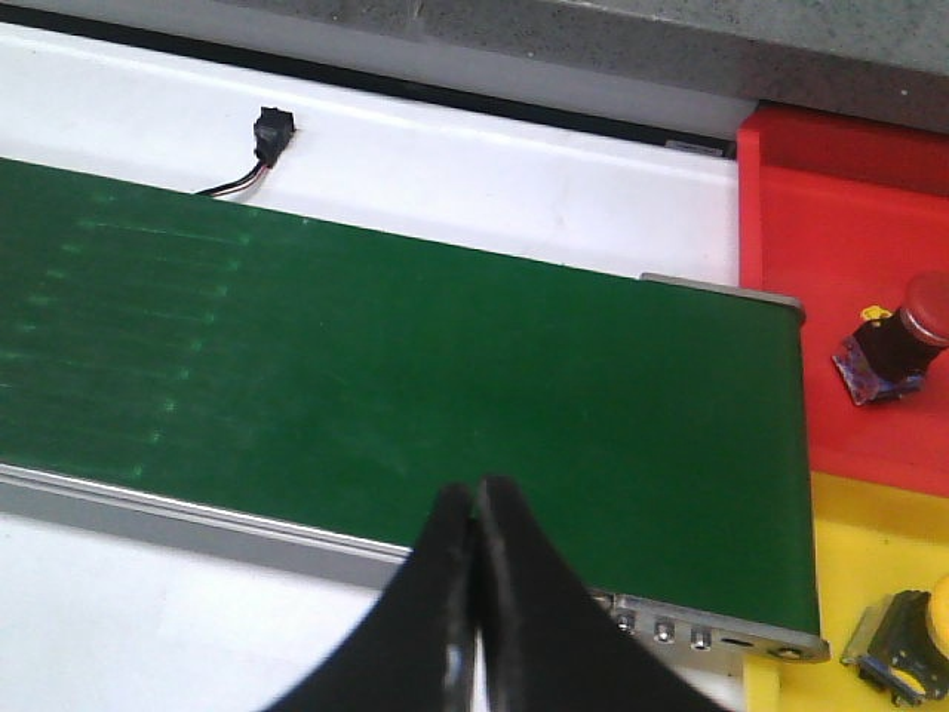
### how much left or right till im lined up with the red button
8.2 inches to the right.

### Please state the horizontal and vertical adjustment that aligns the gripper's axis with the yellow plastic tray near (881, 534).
7.7 inches to the right, 5.7 inches down.

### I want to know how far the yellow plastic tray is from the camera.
14.1 inches.

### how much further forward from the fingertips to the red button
9.2 inches.

